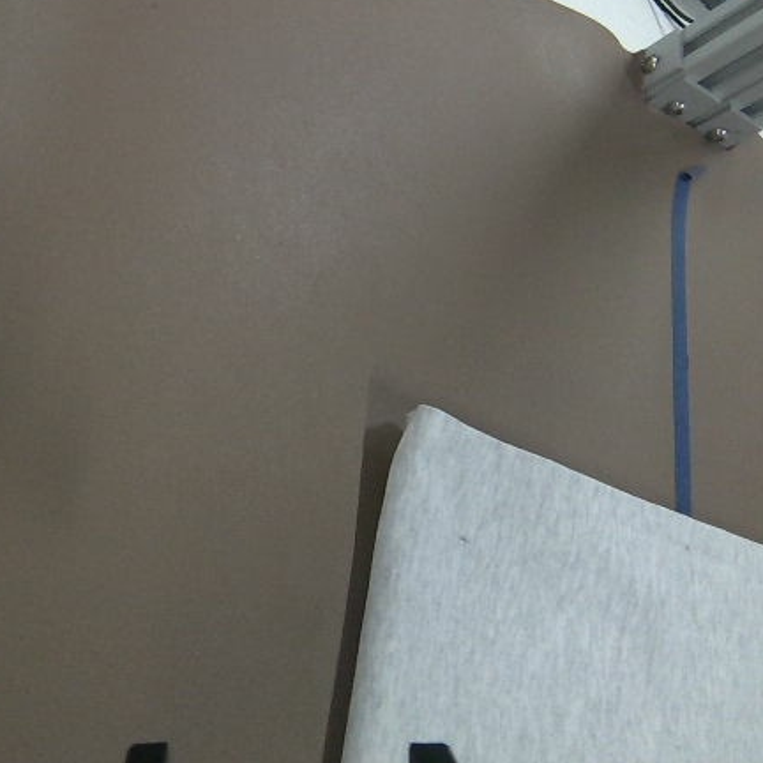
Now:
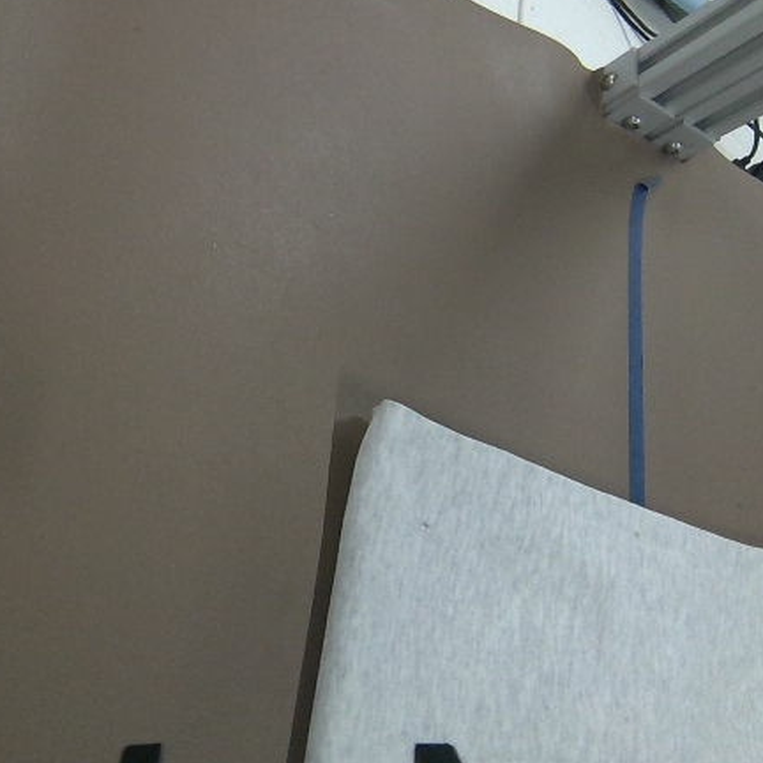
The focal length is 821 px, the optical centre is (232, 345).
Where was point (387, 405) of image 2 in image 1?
[424, 410]
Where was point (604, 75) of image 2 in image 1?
[646, 57]
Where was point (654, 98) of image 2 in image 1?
[700, 81]
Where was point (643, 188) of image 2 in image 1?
[687, 177]
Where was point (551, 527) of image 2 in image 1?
[597, 540]
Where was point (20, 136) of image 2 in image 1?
[28, 120]
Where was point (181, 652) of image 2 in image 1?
[203, 681]
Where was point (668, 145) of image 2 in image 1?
[712, 132]
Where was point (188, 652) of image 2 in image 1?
[210, 681]
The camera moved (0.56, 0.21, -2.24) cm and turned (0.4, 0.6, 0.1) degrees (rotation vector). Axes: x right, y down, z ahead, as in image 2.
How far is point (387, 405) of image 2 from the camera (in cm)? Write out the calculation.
Same point in image 1: (424, 410)
Lens distortion: small
Corrected for the turn = (424, 410) rotated by (-0.4, -0.6, -0.1) degrees = (415, 415)
Shift in x = 415 − 387 = 28 px
Pixels from centre = 415 − 232 = 183 px
Depth = (focal length × move right − pixels from centre × move ahead) ÷ shift = (821 × 0.56 − 183 × (-2.24)) ÷ 28 = (459.76 − (-409.92)) ÷ 28 = 869.68 ÷ 28 = 31.1 cm
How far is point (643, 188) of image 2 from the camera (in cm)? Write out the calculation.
Same point in image 1: (687, 177)
Lens distortion: small
Corrected for the turn = (687, 177) rotated by (-0.4, -0.6, -0.1) degrees = (675, 183)
Shift in x = 675 − 643 = 32 px
Pixels from centre = 675 − 232 = 443 px
Depth = (focal length × move right − pixels from centre × move ahead) ÷ shift = (821 × 0.56 − 443 × (-2.24)) ÷ 32 = (459.76 − (-992.32)) ÷ 32 = 1452.08 ÷ 32 = 45.4 cm
